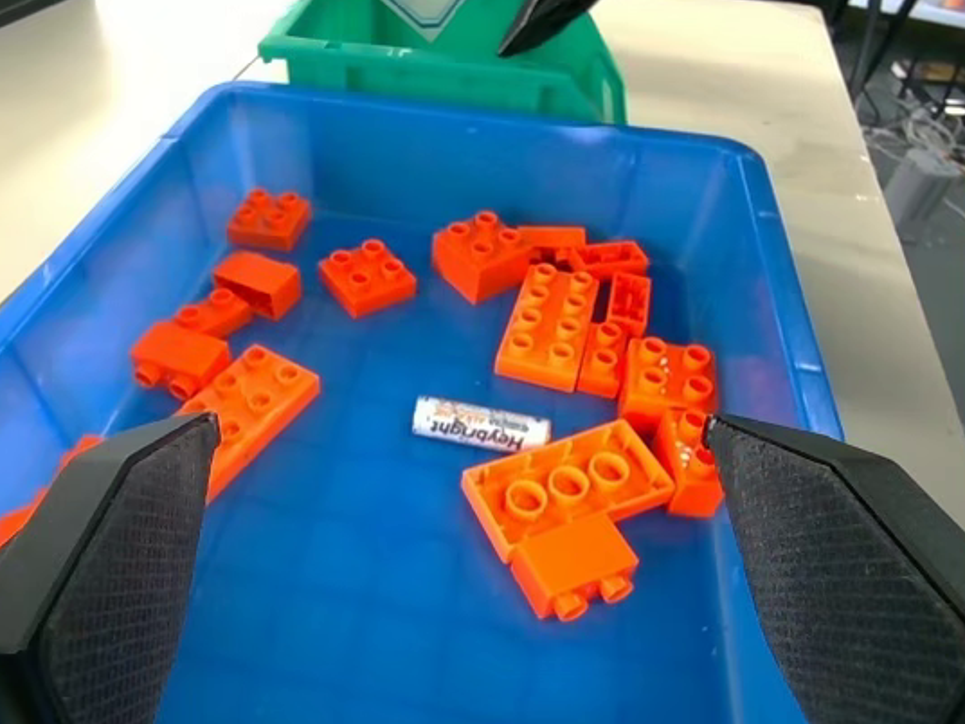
Assuming the battery near <447, 420> stays put, should the orange brick near <368, 280> be carried down or up in the picture to reach it? Down
At a 0.06 metres opening, is the orange brick near <368, 280> narrow enough for the gripper fingers? Yes
